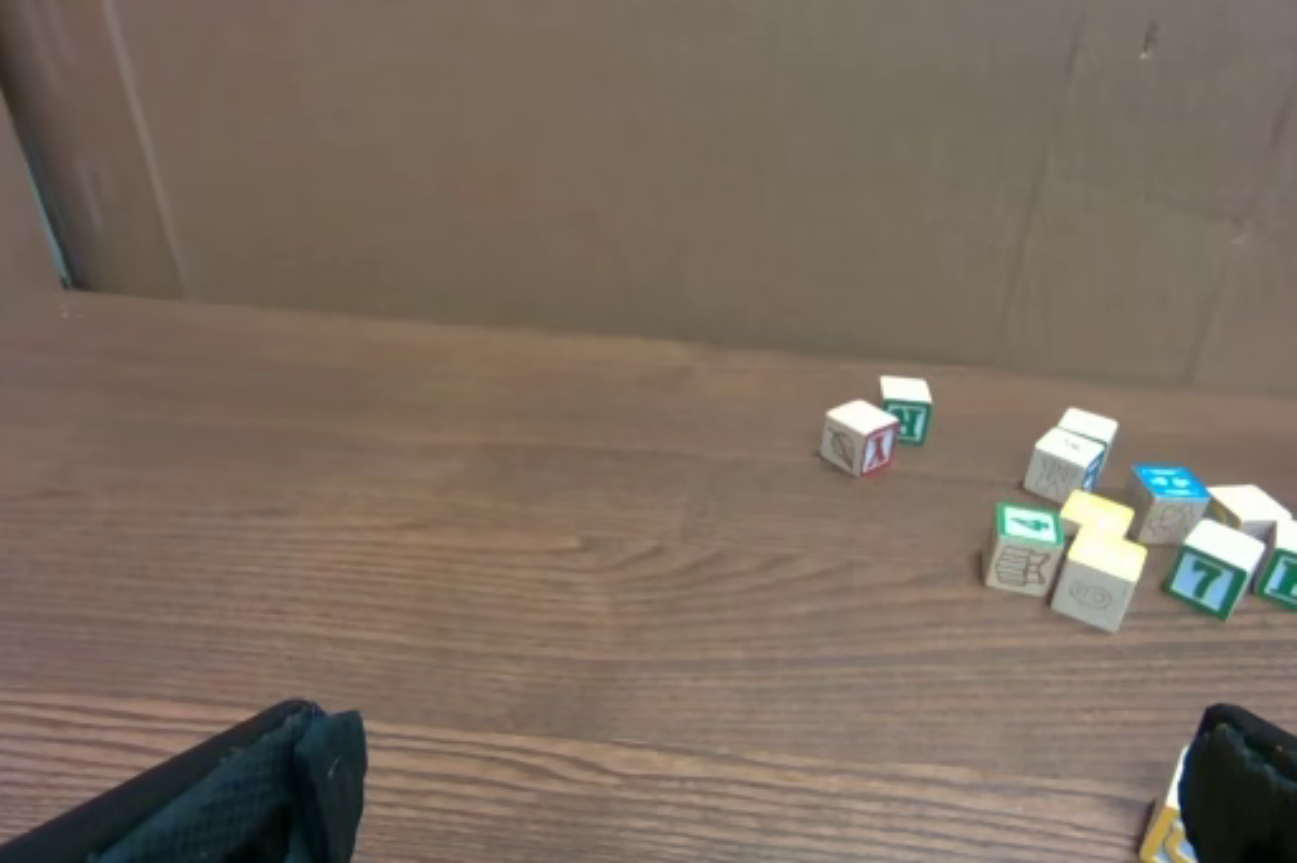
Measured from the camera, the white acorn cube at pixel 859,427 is 18.1 inches away.
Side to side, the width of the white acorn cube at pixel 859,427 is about 1.6 inches.
